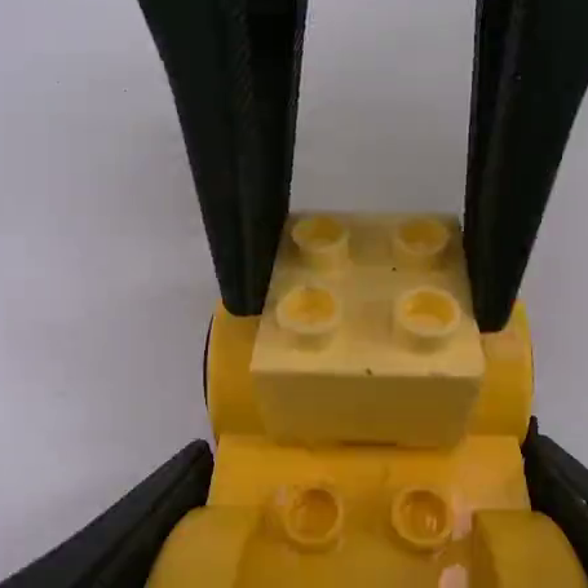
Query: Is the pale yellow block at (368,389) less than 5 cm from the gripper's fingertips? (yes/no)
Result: Yes
